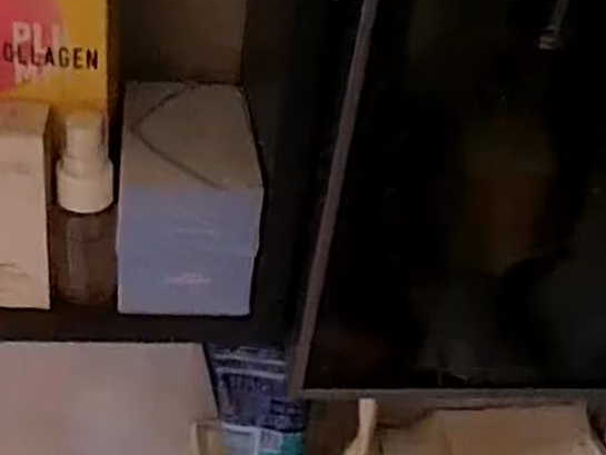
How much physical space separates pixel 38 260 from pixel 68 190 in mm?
36

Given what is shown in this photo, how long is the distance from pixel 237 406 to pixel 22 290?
0.711ft

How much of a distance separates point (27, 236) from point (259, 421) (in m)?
0.247

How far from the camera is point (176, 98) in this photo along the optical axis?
1.341 feet

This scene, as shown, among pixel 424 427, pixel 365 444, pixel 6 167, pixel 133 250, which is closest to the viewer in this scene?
pixel 6 167

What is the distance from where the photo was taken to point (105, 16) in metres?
0.338

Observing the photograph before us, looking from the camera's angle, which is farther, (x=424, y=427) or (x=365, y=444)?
(x=424, y=427)

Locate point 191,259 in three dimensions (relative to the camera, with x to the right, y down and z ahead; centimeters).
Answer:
(-5.0, 1.5, 37.9)

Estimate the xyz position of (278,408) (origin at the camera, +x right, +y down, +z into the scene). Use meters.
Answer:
(-0.016, 0.117, 0.544)

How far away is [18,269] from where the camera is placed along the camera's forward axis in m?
0.360

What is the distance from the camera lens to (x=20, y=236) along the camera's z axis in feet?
1.156

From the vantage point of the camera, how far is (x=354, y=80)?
1.007 feet

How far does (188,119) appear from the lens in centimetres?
40.1

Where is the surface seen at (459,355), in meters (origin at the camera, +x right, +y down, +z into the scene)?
(0.091, 0.076, 0.515)

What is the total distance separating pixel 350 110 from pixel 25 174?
0.135 m

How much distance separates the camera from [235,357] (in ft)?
1.751

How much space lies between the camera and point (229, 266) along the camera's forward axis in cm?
38.3

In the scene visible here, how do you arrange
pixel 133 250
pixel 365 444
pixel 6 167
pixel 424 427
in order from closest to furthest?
pixel 6 167 → pixel 133 250 → pixel 365 444 → pixel 424 427

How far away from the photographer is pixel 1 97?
1.118 feet

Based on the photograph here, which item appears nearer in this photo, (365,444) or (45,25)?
(45,25)

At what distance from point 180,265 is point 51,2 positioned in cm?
12.4
